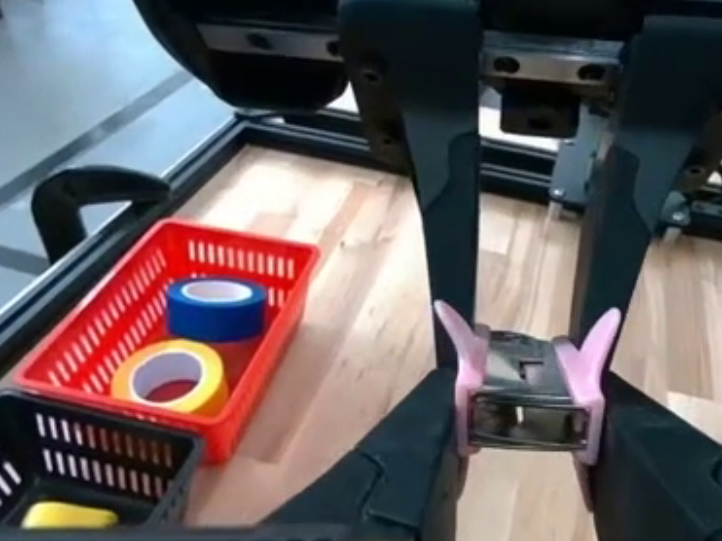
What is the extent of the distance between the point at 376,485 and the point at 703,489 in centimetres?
3.5

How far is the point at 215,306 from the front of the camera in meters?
0.401

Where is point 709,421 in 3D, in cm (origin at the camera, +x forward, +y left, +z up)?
(38.2, -23.0, -10.0)

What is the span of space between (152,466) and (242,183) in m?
0.324

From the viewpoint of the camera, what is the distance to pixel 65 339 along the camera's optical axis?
14.79 inches

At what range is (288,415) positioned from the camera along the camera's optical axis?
0.396 meters

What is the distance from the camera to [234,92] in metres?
0.179

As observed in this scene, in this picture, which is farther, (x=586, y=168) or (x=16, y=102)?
(x=16, y=102)

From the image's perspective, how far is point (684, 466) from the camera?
65 millimetres

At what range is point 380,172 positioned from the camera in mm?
629

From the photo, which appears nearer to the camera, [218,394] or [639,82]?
[639,82]

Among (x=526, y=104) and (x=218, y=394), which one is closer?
(x=526, y=104)

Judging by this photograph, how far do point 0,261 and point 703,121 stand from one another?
2031mm

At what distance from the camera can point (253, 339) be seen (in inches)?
16.58

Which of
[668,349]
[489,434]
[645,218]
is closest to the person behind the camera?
[489,434]

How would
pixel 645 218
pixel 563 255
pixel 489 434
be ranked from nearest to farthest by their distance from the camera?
1. pixel 489 434
2. pixel 645 218
3. pixel 563 255

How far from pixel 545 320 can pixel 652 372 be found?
87 mm

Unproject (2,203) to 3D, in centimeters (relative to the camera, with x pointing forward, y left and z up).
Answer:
(209.3, 106.1, 19.7)

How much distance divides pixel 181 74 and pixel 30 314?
104.06 inches

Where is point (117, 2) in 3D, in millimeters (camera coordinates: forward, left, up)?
(3566, 1234, 1382)

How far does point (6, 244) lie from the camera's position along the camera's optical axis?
193.4cm

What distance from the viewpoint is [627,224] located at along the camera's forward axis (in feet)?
0.392

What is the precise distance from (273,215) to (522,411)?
0.495 meters
